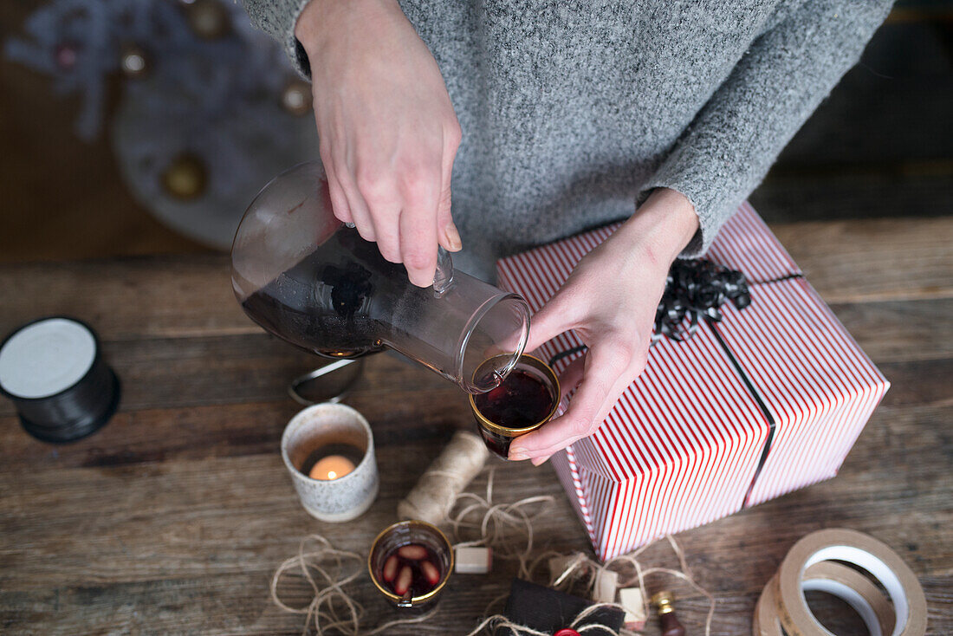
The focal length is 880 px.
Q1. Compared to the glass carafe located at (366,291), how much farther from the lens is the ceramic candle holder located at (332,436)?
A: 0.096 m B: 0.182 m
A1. B

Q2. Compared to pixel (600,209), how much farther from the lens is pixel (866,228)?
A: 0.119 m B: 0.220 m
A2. A

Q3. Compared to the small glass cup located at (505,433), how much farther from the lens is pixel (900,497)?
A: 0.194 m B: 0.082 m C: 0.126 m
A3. C

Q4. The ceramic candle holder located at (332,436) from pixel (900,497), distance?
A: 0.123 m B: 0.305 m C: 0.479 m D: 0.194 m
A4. C

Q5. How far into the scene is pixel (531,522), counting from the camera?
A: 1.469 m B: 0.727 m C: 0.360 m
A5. B

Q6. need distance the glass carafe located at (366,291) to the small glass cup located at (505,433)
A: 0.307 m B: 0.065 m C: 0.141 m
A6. C

